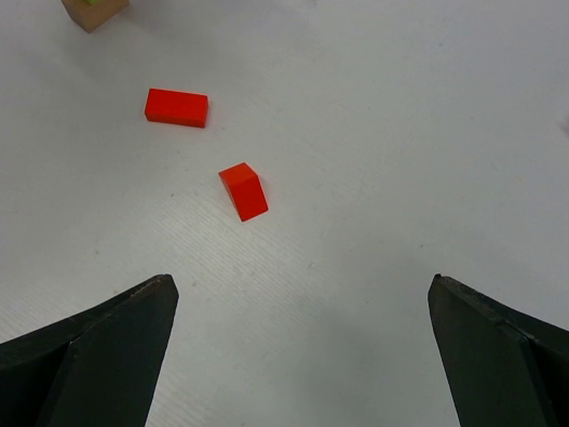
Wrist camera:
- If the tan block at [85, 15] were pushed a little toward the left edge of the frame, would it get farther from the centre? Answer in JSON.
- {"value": "yes"}
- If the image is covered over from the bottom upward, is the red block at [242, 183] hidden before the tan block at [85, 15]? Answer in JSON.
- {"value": "yes"}
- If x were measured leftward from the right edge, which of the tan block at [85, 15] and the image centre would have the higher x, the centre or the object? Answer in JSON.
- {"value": "the object"}
